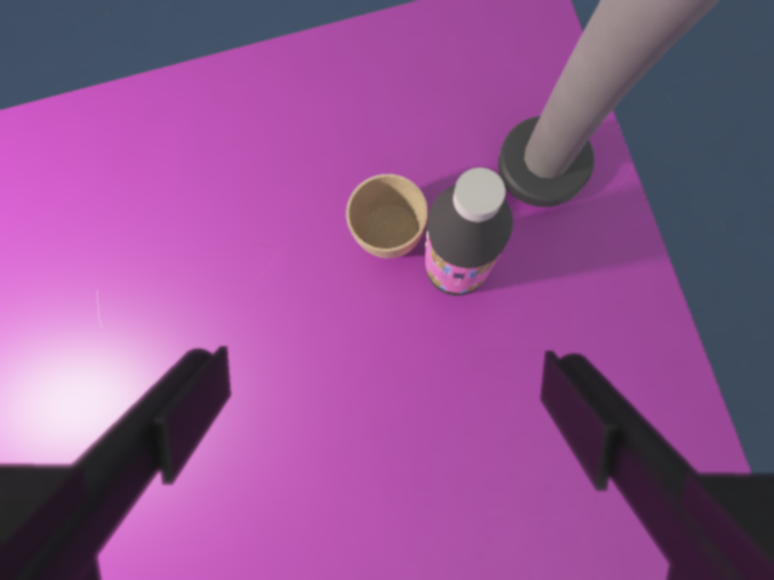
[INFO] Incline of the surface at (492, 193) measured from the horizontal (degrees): 0 deg
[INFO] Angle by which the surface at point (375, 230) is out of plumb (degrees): 90 deg
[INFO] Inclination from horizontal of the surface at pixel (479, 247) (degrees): 65 deg
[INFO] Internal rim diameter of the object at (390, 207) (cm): 7 cm
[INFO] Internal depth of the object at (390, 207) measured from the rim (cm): 5 cm
